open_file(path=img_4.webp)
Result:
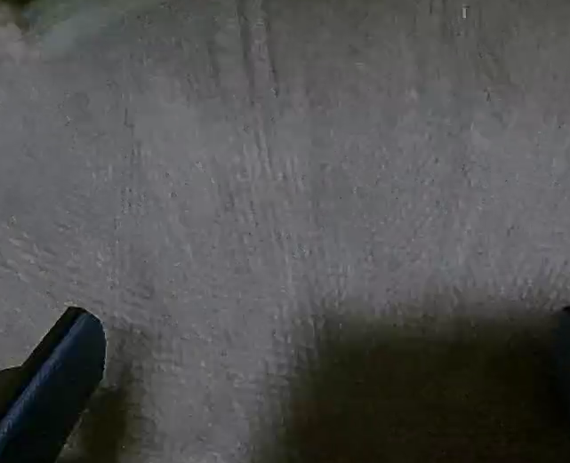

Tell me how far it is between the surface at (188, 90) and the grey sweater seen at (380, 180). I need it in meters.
0.076
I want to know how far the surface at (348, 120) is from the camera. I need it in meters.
0.165
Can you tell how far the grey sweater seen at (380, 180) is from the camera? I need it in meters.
0.151
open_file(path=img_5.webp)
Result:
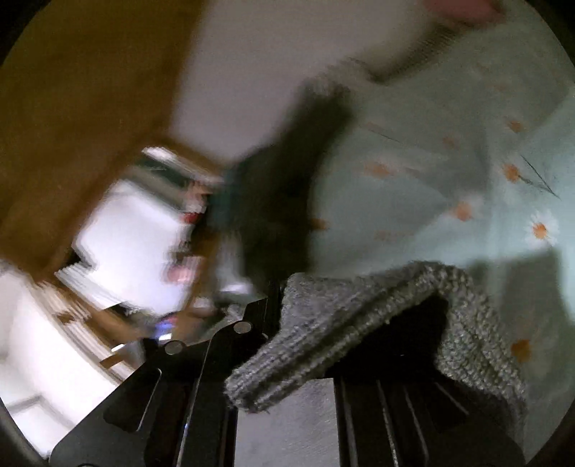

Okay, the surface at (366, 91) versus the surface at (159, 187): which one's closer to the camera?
surface at (366, 91)
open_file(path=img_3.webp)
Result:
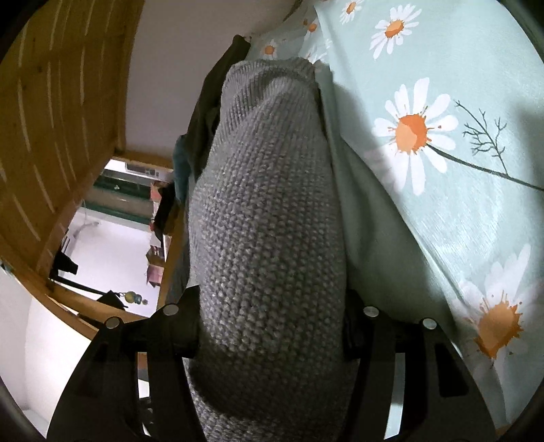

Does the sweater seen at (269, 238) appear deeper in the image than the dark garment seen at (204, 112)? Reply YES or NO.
NO
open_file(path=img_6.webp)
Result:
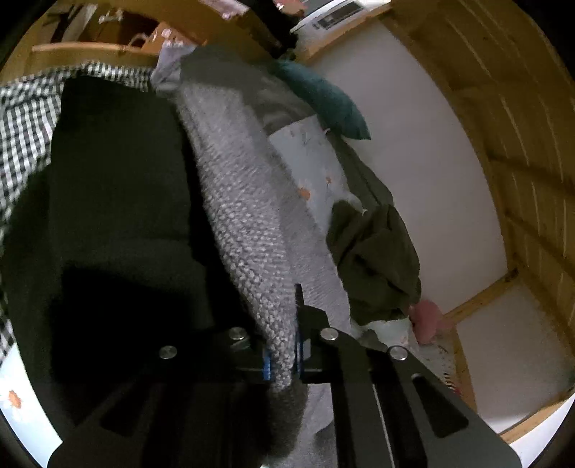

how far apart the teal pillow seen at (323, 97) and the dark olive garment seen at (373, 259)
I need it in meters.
0.510
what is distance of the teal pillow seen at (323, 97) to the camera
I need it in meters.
0.573
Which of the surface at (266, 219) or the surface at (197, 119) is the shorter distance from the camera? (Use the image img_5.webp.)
surface at (266, 219)
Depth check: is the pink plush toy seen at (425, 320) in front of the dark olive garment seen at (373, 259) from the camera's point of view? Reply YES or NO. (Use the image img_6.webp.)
NO
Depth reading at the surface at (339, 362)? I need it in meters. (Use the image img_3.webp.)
0.062
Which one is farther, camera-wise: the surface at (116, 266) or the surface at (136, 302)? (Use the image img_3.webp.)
surface at (116, 266)
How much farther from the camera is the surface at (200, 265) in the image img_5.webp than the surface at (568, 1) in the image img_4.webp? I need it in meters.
0.867
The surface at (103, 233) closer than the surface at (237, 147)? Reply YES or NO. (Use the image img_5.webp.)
NO
